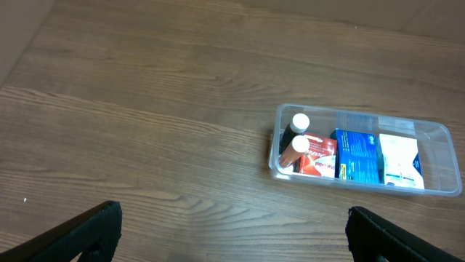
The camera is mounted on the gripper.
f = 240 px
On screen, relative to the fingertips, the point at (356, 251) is lower.
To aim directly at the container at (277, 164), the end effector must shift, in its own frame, down.
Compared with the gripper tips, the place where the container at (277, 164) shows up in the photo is higher.
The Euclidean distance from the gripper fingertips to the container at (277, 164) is 0.302 metres.
